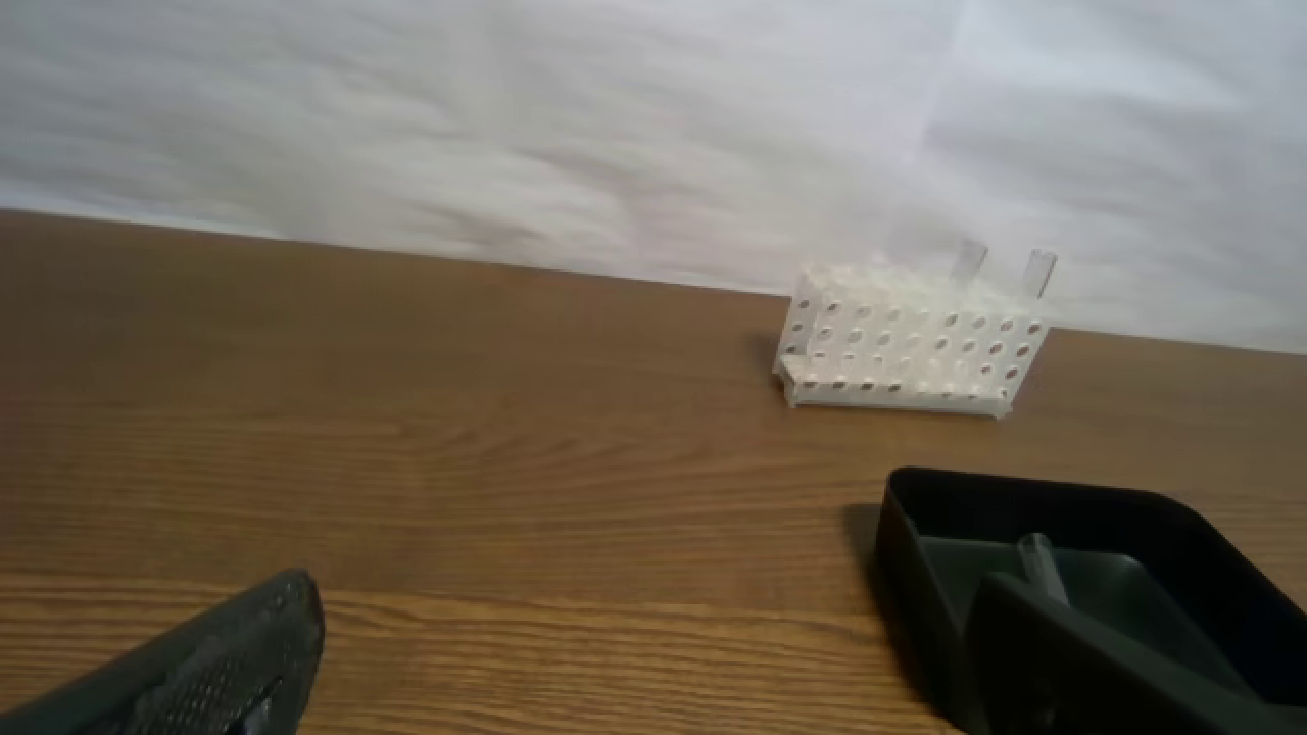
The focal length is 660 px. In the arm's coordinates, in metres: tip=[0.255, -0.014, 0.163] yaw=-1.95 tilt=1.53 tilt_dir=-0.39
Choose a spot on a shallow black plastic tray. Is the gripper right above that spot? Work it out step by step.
Shallow black plastic tray: at (917, 572)
Going straight down, the gripper lands: below the image
Error right in the image ≈ 0.142 m
Error up in the image ≈ 0.164 m
Image right, in the arm's axes = (cos(yaw), sin(yaw)) = (cos(-1.95), sin(-1.95)) = (-0.370, -0.929)
Image up, in the arm's axes = (-sin(yaw), cos(yaw)) = (0.929, -0.370)
Move = error right × image right + error up × image up = 0.142 × (-0.370, -0.929) + 0.164 × (0.929, -0.370) = (0.100, -0.193) m
Target = tip + move = (0.255, -0.014) + (0.100, -0.193) = (0.355, -0.207) m
Distance to move = √(0.100² + (-0.193)²) = 0.217 m
Lined up (within 0.02 m)? 0.217 ≥ 0.02, so no
